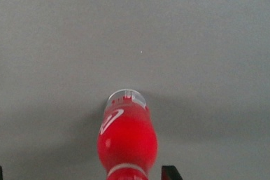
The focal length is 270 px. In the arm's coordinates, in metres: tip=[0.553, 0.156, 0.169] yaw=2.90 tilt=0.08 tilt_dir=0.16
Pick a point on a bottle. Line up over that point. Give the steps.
Bottle: pixel (126, 151)
Spot straight below the gripper: (98, 99)
Error right in the picture ≈ 0.029 m
Error up in the picture ≈ -0.003 m
Picture right, in the arm's axes = (cos(yaw), sin(yaw)) = (cos(2.90), sin(2.90)) = (-0.971, 0.239)
Picture up, in the arm's axes = (-sin(yaw), cos(yaw)) = (-0.239, -0.971)
Move = error right × picture right + error up × picture up = 0.029 × (-0.971, 0.239) + (-0.003) × (-0.239, -0.971) = (-0.027, 0.010) m
Goal = tip + move = (0.553, 0.156) + (-0.027, 0.010) = (0.526, 0.166) m
Distance to move = √((-0.027)² + 0.010²) = 0.029 m
Lined up before moving (within 0.02 m)? 0.029 ≥ 0.02, so no
